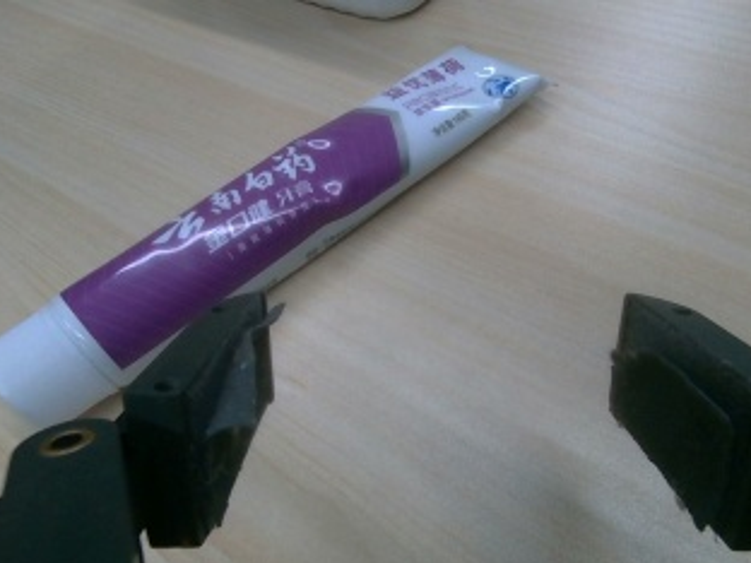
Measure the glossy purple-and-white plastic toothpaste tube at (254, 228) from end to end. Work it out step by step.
True span: about 18.9 cm
Endpoints: (4, 398), (500, 62)
Apparent span = sqrt((500 - 4)^2 + (398 - 62)^2) = 599 px
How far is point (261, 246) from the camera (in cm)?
14.7
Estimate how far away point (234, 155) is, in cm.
20.1
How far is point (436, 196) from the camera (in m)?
0.182
